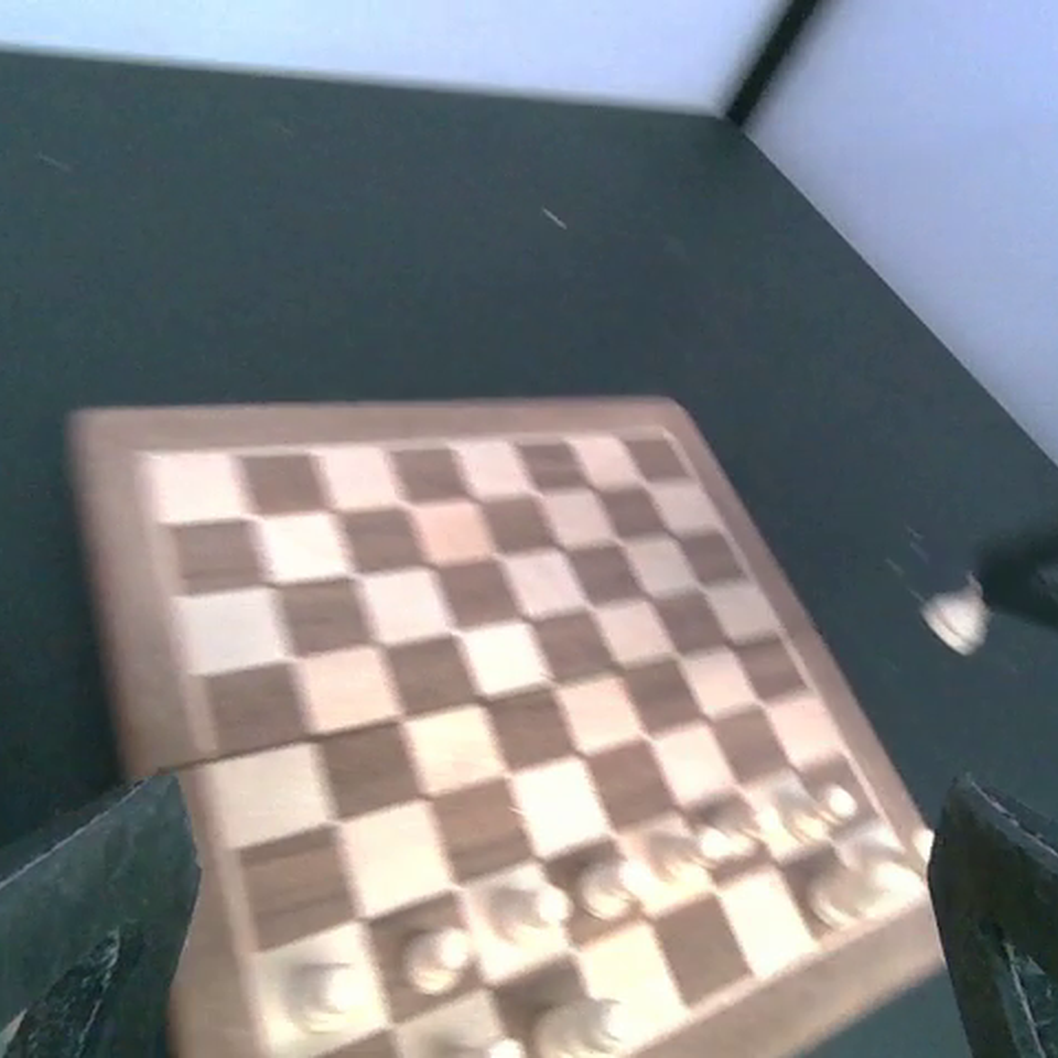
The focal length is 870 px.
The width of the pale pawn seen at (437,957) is 2.1 cm.
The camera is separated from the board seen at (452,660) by 31.7 cm.
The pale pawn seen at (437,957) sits 25.2 cm from the camera.
